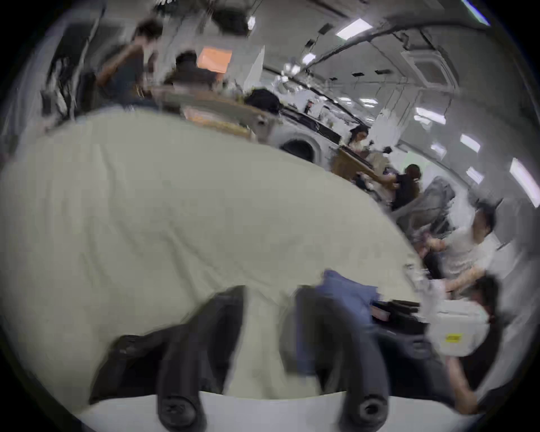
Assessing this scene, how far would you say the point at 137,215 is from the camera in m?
0.170

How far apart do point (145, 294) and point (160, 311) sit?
0.023m

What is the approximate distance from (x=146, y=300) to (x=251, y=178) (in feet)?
1.097

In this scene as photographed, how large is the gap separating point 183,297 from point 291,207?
0.290m

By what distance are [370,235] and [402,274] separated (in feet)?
0.666

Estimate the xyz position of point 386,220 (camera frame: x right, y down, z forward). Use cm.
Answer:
(74.7, 2.6, 85.7)

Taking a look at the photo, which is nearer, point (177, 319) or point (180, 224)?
point (177, 319)

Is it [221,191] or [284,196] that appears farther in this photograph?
[284,196]

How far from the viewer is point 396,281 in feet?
1.253

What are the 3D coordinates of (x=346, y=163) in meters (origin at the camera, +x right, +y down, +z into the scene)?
(1.015, -0.708, 1.911)

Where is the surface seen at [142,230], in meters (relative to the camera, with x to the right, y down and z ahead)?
(-0.162, 0.017, 0.161)

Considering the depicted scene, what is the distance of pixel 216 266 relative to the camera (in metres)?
0.185

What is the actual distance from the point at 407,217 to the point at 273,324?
1.433 m

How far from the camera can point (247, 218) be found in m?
0.274

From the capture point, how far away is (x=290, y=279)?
0.222 meters

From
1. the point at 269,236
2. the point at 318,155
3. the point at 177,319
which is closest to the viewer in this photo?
the point at 177,319

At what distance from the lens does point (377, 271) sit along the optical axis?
36.0 centimetres

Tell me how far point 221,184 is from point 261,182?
11.5 cm

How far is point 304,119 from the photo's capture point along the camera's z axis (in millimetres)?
1073

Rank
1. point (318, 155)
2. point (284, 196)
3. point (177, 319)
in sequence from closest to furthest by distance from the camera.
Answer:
point (177, 319) → point (284, 196) → point (318, 155)

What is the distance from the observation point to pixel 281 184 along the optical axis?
0.440 m

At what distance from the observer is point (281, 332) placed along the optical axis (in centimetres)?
15.9

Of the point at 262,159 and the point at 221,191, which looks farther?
the point at 262,159
